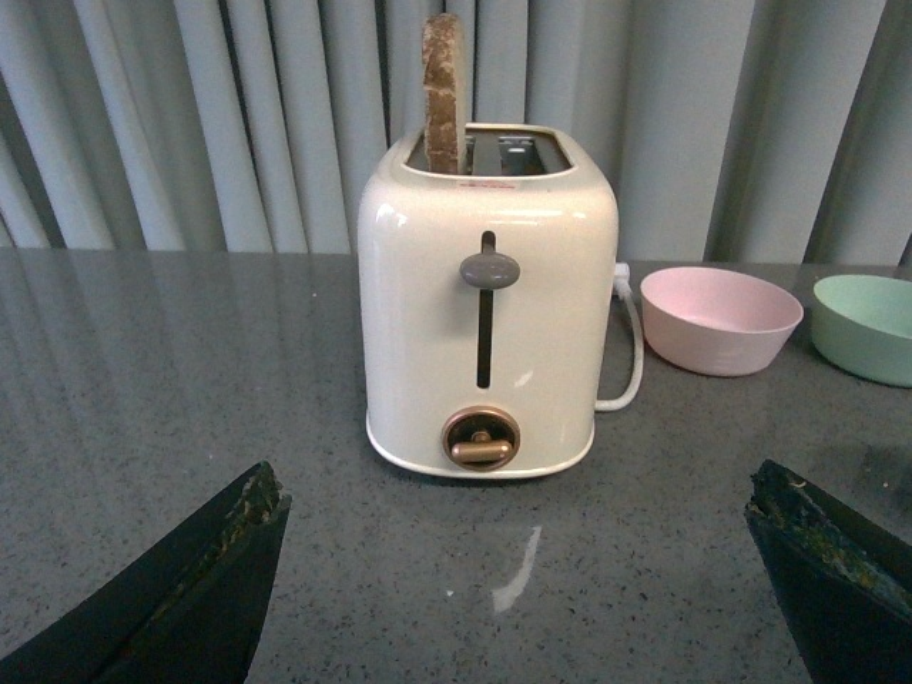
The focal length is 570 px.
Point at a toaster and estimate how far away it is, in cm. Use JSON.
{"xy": [486, 264], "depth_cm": 22.2}
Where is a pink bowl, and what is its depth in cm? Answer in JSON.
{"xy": [736, 305], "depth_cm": 46.9}
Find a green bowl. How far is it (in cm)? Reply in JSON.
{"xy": [875, 341], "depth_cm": 39.1}
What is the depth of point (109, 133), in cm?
57.8
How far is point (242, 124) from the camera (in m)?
0.558
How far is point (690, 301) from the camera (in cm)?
48.3
